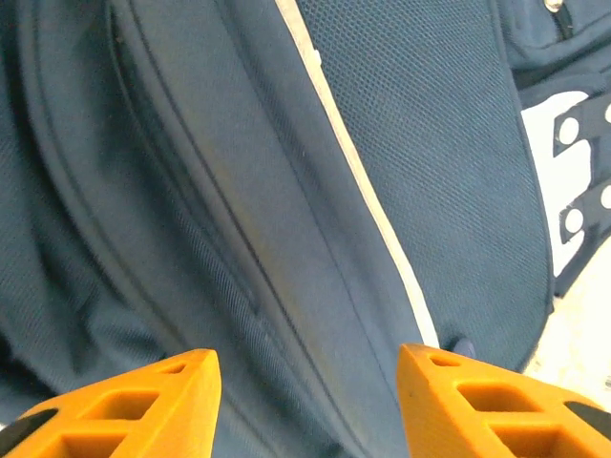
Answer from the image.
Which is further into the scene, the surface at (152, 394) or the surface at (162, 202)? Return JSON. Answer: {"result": "surface at (162, 202)"}
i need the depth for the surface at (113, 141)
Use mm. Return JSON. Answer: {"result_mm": 111}
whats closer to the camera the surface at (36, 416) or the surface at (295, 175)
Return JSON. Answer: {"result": "surface at (36, 416)"}
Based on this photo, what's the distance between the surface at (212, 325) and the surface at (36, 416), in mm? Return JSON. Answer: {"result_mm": 66}
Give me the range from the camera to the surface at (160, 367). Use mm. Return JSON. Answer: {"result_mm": 80}
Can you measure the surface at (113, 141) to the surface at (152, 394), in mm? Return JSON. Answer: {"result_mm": 75}
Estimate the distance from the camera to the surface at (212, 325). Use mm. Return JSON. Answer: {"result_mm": 127}
